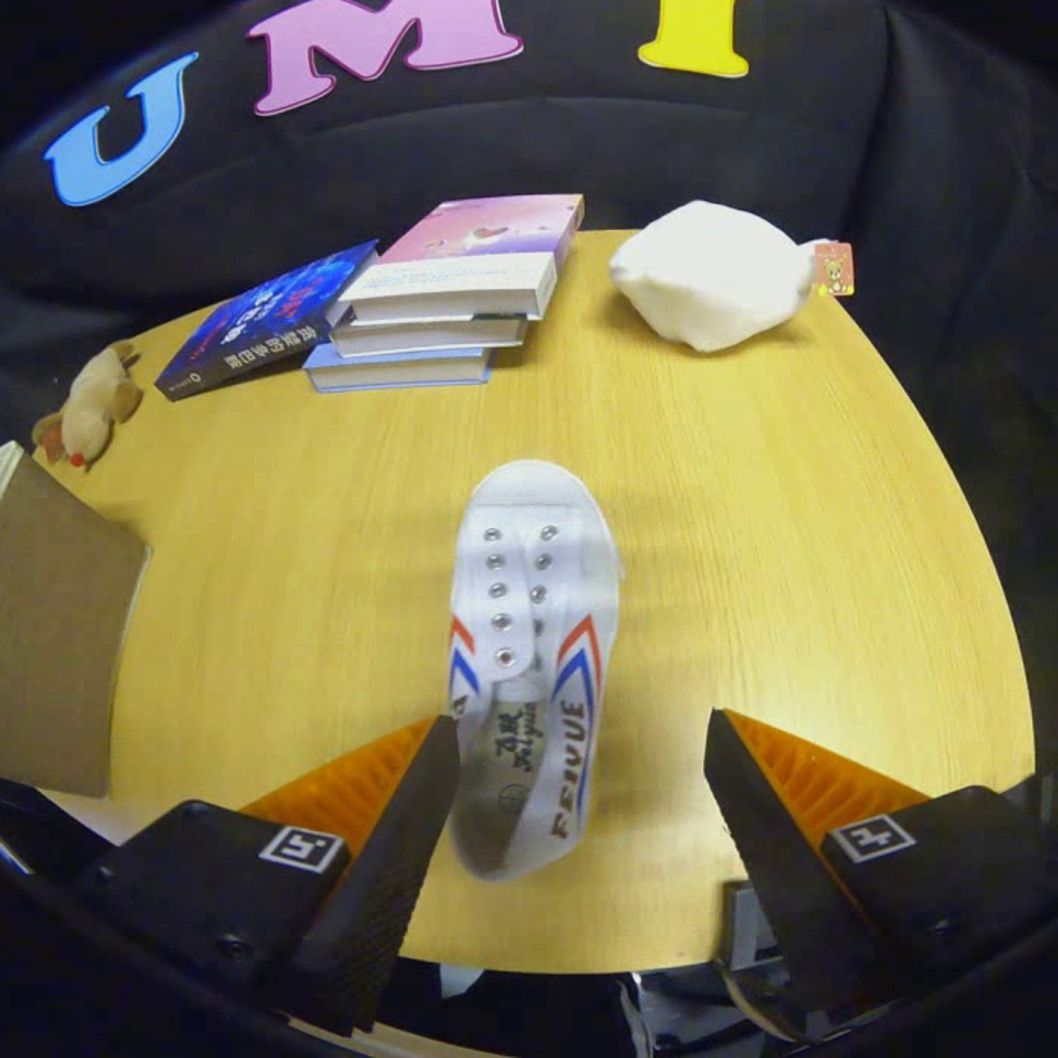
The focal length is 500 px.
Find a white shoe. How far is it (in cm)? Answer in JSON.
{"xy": [525, 647], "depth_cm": 21.5}
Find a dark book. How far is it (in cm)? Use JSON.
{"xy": [259, 320], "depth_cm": 37.7}
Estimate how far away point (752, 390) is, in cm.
36.4
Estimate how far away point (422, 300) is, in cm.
31.9
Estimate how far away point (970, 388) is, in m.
0.605
